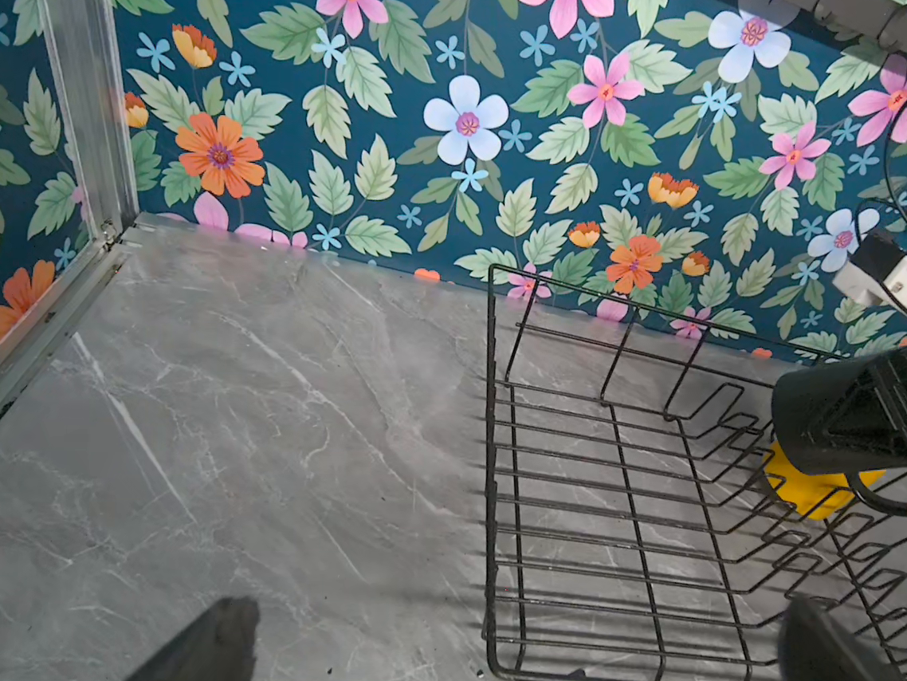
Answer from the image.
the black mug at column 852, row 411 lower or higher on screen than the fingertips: higher
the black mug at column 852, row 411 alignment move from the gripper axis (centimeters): right by 23.9, down by 13.1
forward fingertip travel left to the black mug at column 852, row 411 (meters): 0.244
